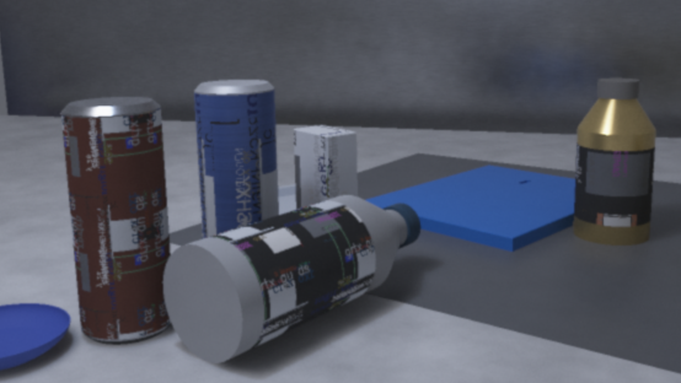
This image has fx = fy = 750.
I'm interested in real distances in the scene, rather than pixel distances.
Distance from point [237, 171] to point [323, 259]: 10 centimetres
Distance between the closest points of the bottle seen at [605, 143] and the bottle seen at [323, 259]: 15 centimetres
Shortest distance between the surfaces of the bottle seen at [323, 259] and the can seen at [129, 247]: 1 centimetre
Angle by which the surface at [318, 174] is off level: 90 deg
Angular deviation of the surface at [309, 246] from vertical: 41 deg
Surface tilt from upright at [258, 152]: 0 deg
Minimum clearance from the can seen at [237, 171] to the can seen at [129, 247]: 5 centimetres
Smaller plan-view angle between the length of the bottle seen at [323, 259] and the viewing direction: 40 deg
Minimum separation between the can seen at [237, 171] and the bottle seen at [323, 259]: 2 centimetres
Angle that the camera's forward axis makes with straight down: 76 deg
